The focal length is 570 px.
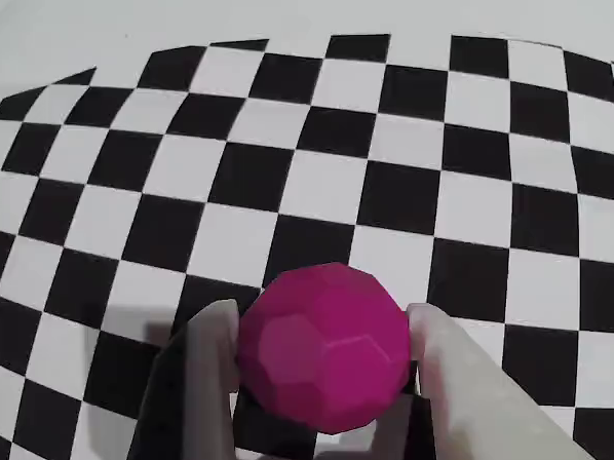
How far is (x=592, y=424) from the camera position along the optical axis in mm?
112

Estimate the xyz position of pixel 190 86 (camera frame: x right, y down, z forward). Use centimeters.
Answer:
(-3.8, -4.6, 17.2)

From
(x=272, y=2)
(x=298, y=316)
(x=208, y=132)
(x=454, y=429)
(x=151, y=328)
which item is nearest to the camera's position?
(x=454, y=429)

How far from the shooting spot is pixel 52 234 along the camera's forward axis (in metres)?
0.15

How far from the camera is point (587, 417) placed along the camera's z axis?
11.3 cm

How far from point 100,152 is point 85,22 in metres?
0.07

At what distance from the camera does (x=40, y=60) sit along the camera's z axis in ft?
0.61

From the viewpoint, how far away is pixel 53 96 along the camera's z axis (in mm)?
176

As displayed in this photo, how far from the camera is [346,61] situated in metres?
0.17

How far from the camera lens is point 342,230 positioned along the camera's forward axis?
14.2 centimetres

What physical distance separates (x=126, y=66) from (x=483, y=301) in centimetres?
13.8

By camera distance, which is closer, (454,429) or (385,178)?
(454,429)

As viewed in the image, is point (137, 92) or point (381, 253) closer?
point (381, 253)

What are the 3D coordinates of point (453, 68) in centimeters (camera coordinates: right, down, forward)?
(4.5, -5.1, 16.7)

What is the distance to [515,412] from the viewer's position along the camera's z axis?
3.04 inches

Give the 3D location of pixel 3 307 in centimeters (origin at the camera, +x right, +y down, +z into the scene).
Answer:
(-9.0, 2.3, 13.9)

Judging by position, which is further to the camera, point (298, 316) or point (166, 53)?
point (166, 53)

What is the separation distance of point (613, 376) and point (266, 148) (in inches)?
4.40

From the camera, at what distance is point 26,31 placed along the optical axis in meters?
0.20

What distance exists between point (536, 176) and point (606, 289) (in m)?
0.04

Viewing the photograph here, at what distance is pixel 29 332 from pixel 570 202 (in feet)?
0.51

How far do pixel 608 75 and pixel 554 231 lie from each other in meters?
0.07

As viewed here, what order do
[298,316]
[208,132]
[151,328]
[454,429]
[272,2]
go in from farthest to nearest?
1. [272,2]
2. [208,132]
3. [151,328]
4. [298,316]
5. [454,429]
